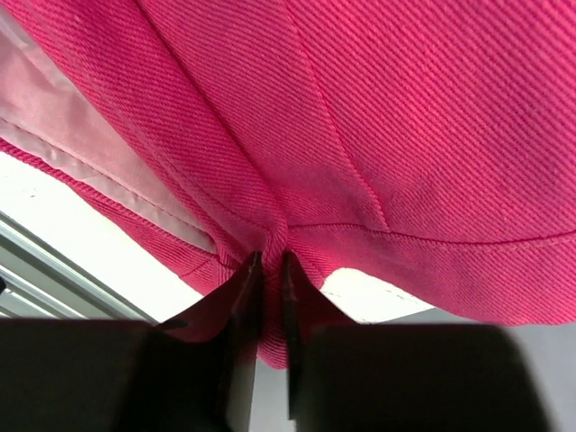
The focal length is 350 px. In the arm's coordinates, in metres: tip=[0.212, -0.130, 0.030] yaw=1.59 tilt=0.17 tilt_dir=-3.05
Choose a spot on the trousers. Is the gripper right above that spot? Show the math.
Trousers: at (405, 108)
Spot straight below the gripper: (273, 260)
Error right in the image ≈ 0.036 m
Error up in the image ≈ 0.072 m
Image right, in the arm's axes = (cos(yaw), sin(yaw)) = (cos(1.59), sin(1.59)) = (-0.019, 1.000)
Image up, in the arm's axes = (-sin(yaw), cos(yaw)) = (-1.000, -0.019)
Move = error right * image right + error up * image up = 0.036 * (-0.019, 1.000) + 0.072 * (-1.000, -0.019) = (-0.073, 0.035) m
Target = tip + move = (0.212, -0.130) + (-0.073, 0.035) = (0.139, -0.095) m
Distance to move = sqrt((-0.073)^2 + 0.035^2) = 0.081 m
Lined up (within 0.02 m)? 0.081 >= 0.02, so no
